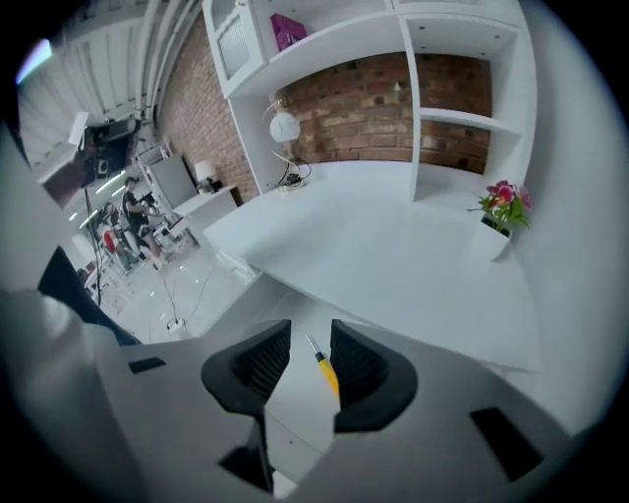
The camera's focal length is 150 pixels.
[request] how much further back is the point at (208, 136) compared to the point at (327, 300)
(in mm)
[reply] 950 millimeters
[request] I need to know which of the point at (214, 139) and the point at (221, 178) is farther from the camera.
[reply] The point at (221, 178)
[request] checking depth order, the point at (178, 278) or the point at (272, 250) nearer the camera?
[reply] The point at (272, 250)
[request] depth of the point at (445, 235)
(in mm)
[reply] 274 millimeters
